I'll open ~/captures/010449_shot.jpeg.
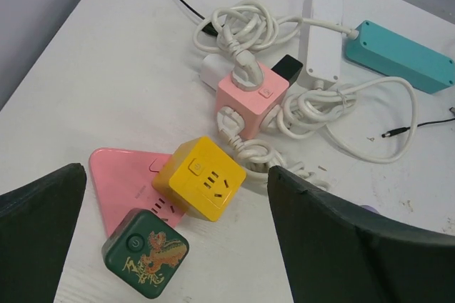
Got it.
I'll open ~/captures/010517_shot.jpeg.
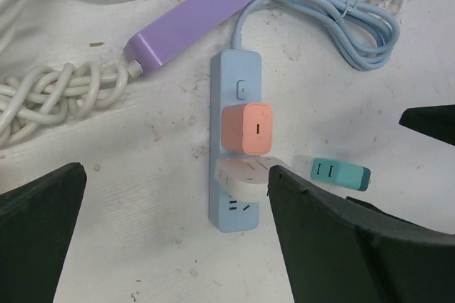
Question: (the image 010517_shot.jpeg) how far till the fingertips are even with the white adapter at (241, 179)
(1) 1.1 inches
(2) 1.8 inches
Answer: 2

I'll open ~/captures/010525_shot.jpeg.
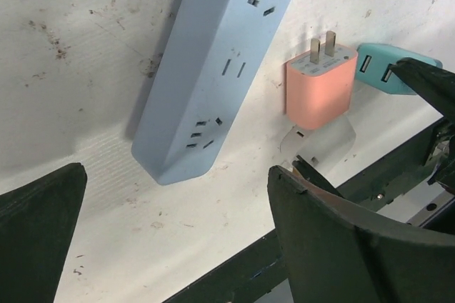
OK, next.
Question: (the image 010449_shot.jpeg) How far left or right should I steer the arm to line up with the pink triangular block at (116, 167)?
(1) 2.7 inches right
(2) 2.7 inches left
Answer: 2

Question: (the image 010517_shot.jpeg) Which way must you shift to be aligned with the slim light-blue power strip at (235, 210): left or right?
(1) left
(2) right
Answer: 2

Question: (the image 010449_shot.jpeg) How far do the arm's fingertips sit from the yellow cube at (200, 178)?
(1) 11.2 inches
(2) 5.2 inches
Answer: 2

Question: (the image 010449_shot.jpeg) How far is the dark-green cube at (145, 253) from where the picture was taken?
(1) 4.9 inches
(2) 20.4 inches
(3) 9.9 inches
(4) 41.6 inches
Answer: 3

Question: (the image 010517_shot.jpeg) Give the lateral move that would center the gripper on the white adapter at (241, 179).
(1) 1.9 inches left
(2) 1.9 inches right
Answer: 2

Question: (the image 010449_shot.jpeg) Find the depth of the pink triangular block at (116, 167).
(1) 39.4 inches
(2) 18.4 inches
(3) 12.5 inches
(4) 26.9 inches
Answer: 3

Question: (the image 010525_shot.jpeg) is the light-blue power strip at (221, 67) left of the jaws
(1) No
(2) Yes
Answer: 1

